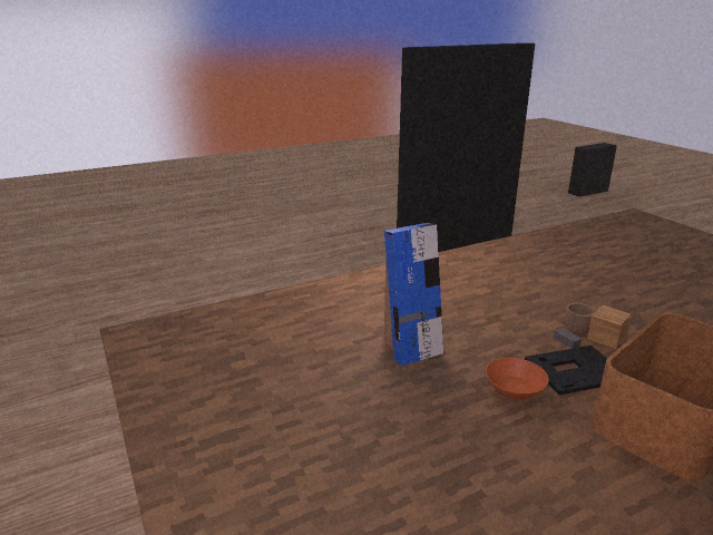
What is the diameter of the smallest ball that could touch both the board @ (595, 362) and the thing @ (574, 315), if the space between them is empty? approximately 0.05 m
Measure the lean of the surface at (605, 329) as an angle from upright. approximately 0°
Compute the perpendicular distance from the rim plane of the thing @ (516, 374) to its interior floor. approximately 0.03 m
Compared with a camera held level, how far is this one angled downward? approximately 25°
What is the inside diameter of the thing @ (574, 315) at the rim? approximately 0.05 m
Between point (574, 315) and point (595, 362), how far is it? approximately 0.12 m
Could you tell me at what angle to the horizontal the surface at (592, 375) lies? approximately 0°
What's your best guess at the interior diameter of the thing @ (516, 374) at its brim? approximately 0.10 m
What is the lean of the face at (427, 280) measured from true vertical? approximately 11°
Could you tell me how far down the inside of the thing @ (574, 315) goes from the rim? approximately 0.04 m
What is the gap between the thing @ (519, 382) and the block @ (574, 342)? approximately 0.14 m
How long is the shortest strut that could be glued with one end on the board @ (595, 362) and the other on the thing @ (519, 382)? approximately 0.02 m
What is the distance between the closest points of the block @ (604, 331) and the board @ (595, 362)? approximately 0.03 m
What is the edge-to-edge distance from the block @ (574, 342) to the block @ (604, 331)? approximately 0.03 m
